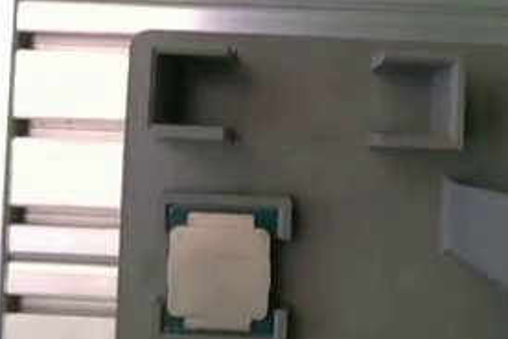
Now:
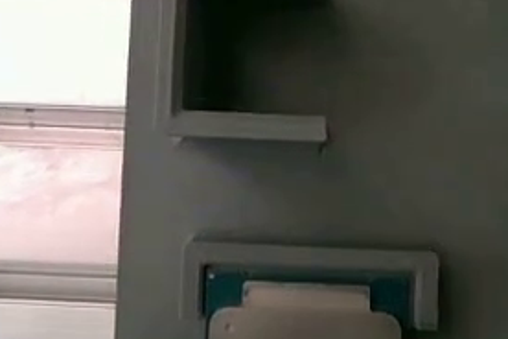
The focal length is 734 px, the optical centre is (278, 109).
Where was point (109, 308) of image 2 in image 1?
[115, 230]
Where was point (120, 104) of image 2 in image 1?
[121, 118]
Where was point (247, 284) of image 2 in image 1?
[190, 214]
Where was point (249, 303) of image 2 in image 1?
[191, 224]
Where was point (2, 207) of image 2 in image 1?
[56, 175]
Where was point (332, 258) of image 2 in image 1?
[234, 201]
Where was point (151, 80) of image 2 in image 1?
[139, 105]
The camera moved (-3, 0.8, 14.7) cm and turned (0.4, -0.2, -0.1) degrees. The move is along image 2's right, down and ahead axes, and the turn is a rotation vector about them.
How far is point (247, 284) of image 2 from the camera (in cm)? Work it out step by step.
In image 1: (190, 214)
Lens distortion: small
Without the rotation = (190, 214) rotated by (-0.4, 0.2, 0.1) degrees = (192, 219)
Parallax in y = 219 − 284 = -65 px
Pixels from centre = 219 − 109 = 110 px
Depth = (focal length × move down − pixels from centre × move ahead) ÷ parallax = (734 × 0.8 − 110 × 14.7) ÷ (-65) = (587.2 − 1617) ÷ (-65) = -1029.8 ÷ (-65) = 15.8 cm
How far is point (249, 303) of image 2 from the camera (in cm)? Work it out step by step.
In image 1: (191, 224)
Lens distortion: small
Without the rotation = (191, 224) rotated by (-0.4, 0.2, 0.1) degrees = (193, 229)
Parallax in y = 229 − 303 = -74 px
Pixels from centre = 229 − 109 = 120 px
Depth = (focal length × move down − pixels from centre × move ahead) ÷ parallax = (734 × 0.8 − 120 × 14.7) ÷ (-74) = (587.2 − 1764) ÷ (-74) = -1176.8 ÷ (-74) = 15.9 cm
